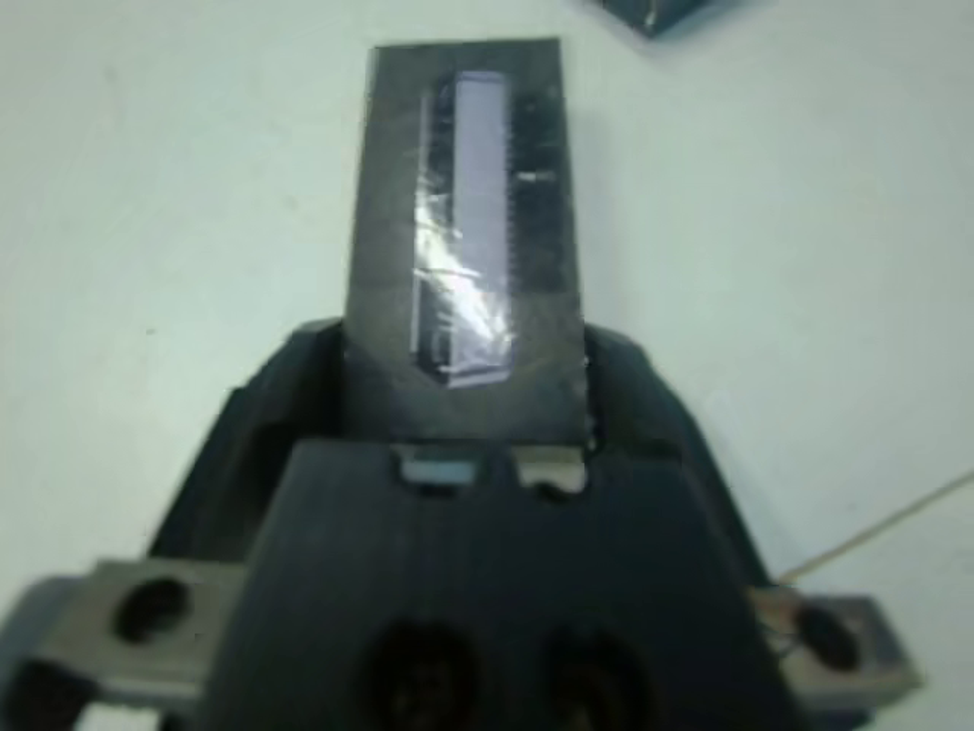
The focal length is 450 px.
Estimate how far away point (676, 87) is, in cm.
13.8
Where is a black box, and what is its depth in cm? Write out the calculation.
Pixel: (464, 346)
Edges: (353, 242), (574, 242)
Size in pixels = 574 - 353 = 221 px
Physical size: about 4.8 cm
Depth = focal length * physical size / size in pixels = 450 * 4.8 / 221 = 9.8 cm
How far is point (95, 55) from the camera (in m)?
0.170
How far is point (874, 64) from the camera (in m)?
0.134
